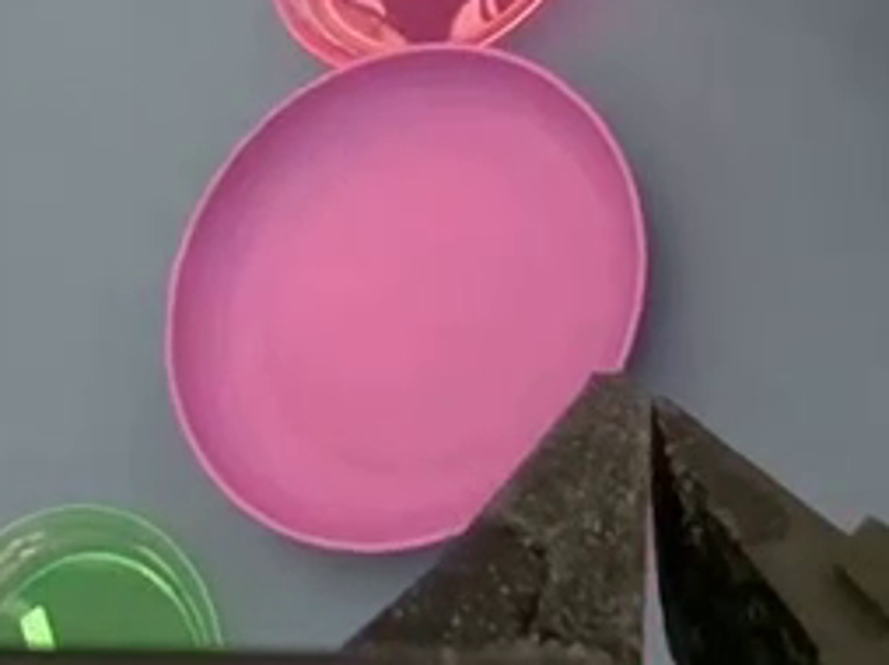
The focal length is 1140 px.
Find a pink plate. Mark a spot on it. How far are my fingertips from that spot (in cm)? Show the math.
Where the fingertips would meet: at (626, 415), depth: about 10.9 cm
Pink plate: at (407, 281), depth: about 44.4 cm
Ahead = object depth - fingertip depth = 44.4 - 10.9 = 33.5 cm
Right of the fingertips: about -5.2 cm
Down from the fingertips: about 0.5 cm
Total distance = sqrt(ahead^2 + right^2 + down^2) = sqrt(33.5^2 + (-5.2)^2 + 0.5^2) = 33.9 cm
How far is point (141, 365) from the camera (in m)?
0.479
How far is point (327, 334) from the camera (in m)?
0.448
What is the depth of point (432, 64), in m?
0.457
